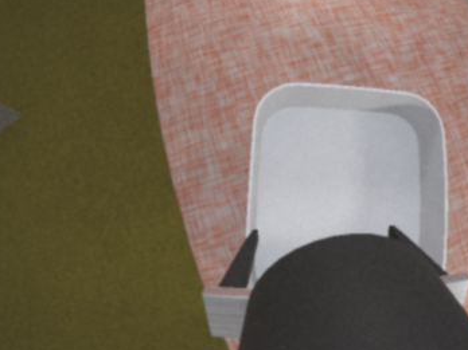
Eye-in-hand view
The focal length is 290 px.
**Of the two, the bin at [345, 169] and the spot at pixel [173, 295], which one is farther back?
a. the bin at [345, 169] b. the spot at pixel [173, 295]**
b.

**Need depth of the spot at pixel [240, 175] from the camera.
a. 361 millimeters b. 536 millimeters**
a.

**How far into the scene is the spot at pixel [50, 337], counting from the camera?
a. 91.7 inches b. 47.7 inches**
b.

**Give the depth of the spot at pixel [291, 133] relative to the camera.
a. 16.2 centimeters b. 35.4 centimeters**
b.

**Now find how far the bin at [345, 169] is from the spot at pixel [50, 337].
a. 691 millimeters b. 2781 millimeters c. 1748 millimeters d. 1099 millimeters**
c.

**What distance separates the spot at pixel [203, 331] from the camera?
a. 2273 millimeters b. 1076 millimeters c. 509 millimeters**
b.

